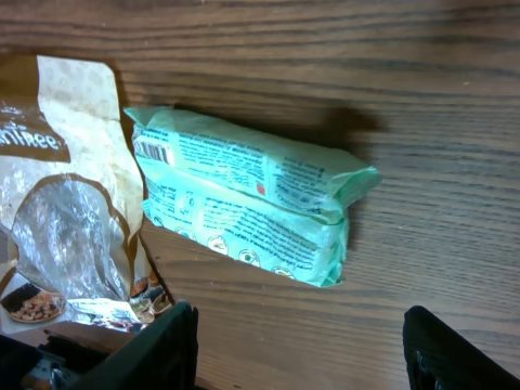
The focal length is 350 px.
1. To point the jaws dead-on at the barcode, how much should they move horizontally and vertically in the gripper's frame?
7.4 cm left / 2.1 cm up
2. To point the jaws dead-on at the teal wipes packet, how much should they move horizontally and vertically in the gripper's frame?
2.5 cm left / 0.6 cm up
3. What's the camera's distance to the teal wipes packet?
about 15.8 cm
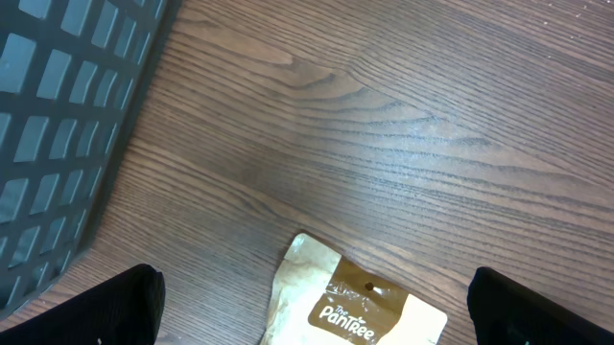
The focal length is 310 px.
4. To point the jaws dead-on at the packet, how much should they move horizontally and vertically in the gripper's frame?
2.5 cm right / 14.4 cm down
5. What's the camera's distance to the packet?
about 26.2 cm
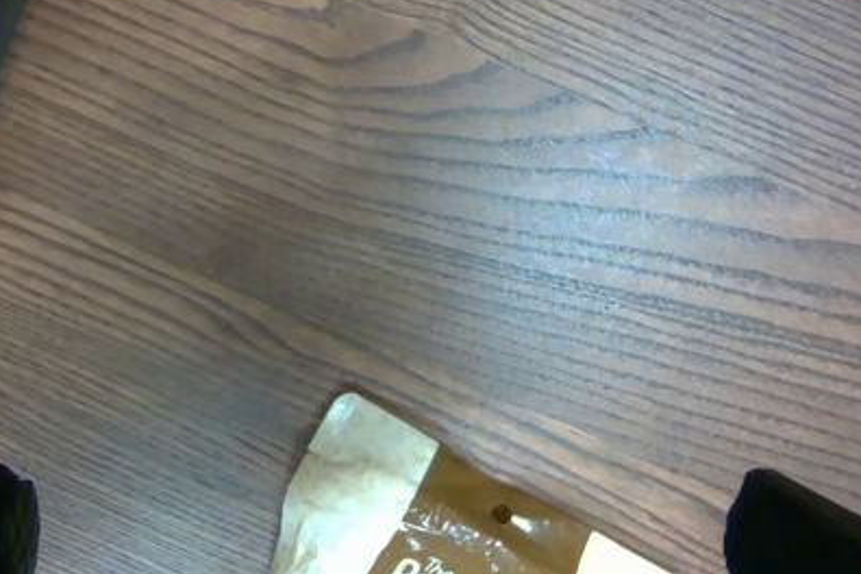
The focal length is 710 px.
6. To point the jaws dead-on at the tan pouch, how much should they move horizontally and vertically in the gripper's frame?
2.4 cm right / 15.0 cm down
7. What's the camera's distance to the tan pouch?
about 26.9 cm
